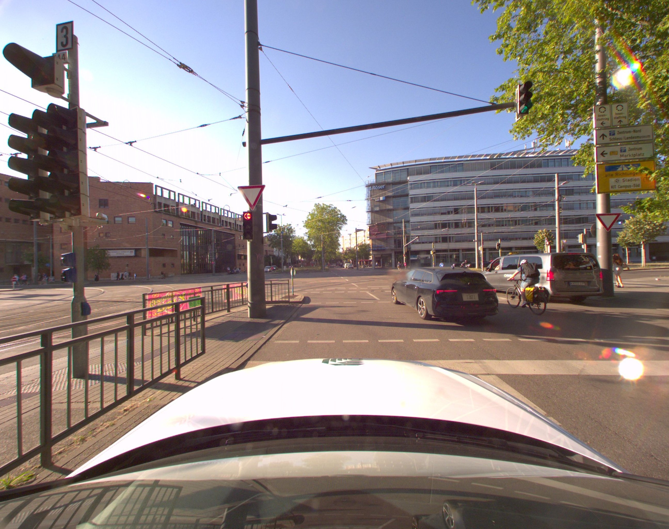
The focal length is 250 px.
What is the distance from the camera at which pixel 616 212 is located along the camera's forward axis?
33.2 ft

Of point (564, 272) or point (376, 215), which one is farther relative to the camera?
point (376, 215)

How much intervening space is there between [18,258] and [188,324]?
280 ft

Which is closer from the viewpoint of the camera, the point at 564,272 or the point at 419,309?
the point at 419,309

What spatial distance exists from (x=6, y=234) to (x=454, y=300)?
81.4 m

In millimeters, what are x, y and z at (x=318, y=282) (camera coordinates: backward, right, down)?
(-22483, -1898, 1702)

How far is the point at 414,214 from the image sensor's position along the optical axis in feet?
197

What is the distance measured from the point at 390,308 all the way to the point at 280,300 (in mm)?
4384

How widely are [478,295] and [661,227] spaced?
117 feet

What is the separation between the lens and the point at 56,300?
15.1 m

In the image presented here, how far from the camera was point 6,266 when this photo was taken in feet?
170

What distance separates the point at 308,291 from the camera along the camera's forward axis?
1492cm

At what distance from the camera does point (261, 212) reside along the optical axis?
761 centimetres

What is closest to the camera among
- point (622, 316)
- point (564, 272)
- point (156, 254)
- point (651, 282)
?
point (622, 316)

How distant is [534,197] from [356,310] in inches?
2670

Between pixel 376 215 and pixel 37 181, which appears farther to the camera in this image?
pixel 376 215

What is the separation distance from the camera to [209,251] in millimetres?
61432

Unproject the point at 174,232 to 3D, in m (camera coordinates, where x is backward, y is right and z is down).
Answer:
(-59.28, -39.07, -7.25)

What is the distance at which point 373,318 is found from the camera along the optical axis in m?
7.15

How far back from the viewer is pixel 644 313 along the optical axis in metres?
7.11

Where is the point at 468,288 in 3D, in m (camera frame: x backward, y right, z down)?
(-5.87, 3.02, 0.59)

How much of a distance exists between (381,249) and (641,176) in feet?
173

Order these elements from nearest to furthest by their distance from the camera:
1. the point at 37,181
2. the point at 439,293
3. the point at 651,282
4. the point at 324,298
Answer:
1. the point at 37,181
2. the point at 439,293
3. the point at 324,298
4. the point at 651,282
